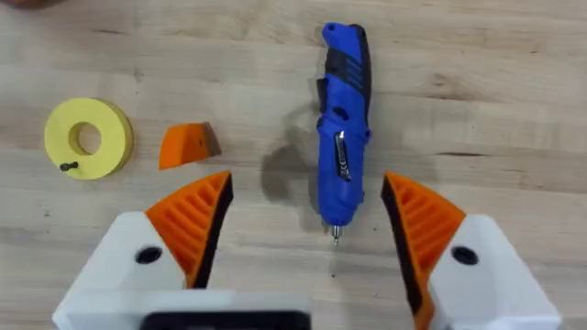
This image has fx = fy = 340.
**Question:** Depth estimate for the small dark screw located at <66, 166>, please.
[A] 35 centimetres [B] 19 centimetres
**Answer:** [A] 35 centimetres

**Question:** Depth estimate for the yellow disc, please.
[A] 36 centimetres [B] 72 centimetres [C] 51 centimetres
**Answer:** [A] 36 centimetres

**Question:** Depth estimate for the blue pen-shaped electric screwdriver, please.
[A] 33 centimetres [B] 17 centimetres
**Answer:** [A] 33 centimetres

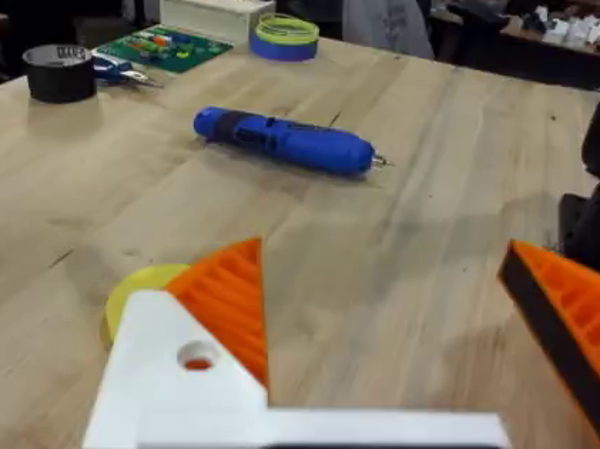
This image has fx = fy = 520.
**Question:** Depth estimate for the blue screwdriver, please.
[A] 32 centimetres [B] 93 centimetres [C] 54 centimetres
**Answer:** [C] 54 centimetres

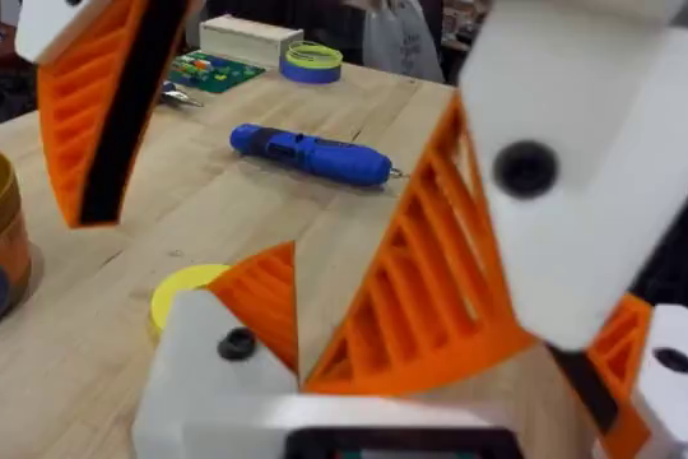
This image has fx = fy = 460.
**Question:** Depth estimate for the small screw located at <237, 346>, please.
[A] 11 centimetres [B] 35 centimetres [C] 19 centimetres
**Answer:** [A] 11 centimetres

